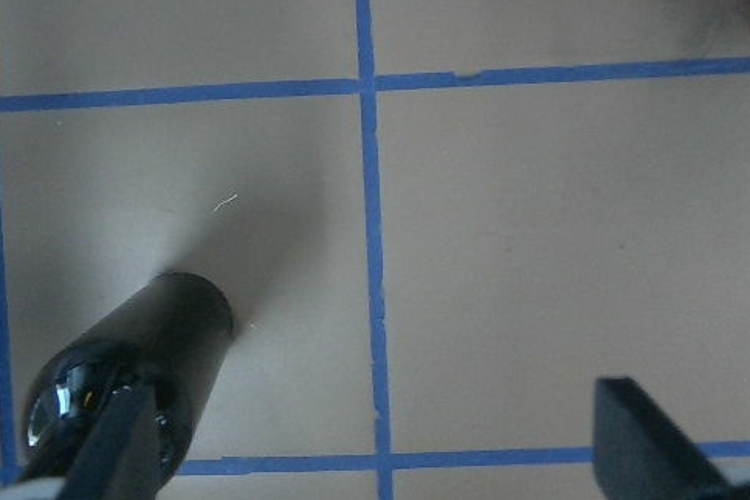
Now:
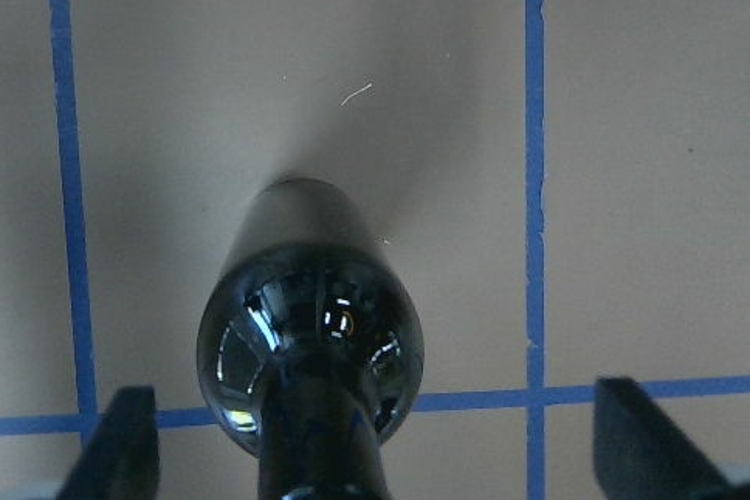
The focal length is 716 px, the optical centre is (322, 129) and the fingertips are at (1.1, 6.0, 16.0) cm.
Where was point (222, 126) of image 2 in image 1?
[118, 229]
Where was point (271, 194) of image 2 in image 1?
[148, 286]
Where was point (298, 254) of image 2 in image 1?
[109, 347]
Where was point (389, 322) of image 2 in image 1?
[161, 403]
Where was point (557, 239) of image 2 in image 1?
[396, 324]
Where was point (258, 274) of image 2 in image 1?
[73, 358]
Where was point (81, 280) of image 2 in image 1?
[4, 355]
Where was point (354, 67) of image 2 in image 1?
[222, 181]
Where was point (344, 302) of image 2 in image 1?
[127, 387]
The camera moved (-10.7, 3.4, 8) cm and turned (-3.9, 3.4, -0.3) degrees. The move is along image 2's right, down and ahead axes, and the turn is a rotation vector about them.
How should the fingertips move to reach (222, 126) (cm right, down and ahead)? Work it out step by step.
Same point in image 1: (118, 229)
Lens distortion: small
Without the rotation = (118, 229) rotated by (3.9, -3.4, 0.3) degrees = (72, 180)
Parallax in x = 72 - 222 = -150 px
Pixels from centre = 72 - 322 = -250 px
Depth = (focal length × move right - pixels from centre × move ahead) / parallax = (716 × (-10.7) - (-250) × 8) / (-150) = (-7661.2 - (-2000)) / (-150) = -5661.2 / (-150) = 37.7 cm
Right of the camera = (x - centre x) × depth / focal length = (222 - 322) × 37.7 / 716 = -5.3 cm
Down from the camera = (y - centre y) × depth / focal length = (126 - 129) × 37.7 / 716 = -0.2 cm
Offset = (right, down, depth) - fingertips = (-5.3, -0.2, 37.7) - (1.1, 6.0, 16.0) = (-6.4, -6.2, 21.7) cm
Between the fingers? no
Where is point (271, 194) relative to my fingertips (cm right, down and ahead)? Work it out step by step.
Same point in image 1: (148, 286)
Lens distortion: small
Without the rotation = (148, 286) rotated by (3.9, -3.4, 0.3) degrees = (104, 237)
Parallax in x = 104 - 271 = -167 px
Pixels from centre = 104 - 322 = -218 px
Depth = (focal length × move right - pixels from centre × move ahead) / parallax = (716 × (-10.7) - (-218) × 8) / (-167) = (-7661.2 - (-1744)) / (-167) = -5917.2 / (-167) = 35.4 cm
Right of the camera = (x - centre x) × depth / focal length = (271 - 322) × 35.4 / 716 = -2.5 cm
Down from the camera = (y - centre y) × depth / focal length = (194 - 129) × 35.4 / 716 = 3.2 cm
Offset = (right, down, depth) - fingertips = (-2.5, 3.2, 35.4) - (1.1, 6.0, 16.0) = (-3.6, -2.8, 19.4) cm
Between the fingers? no
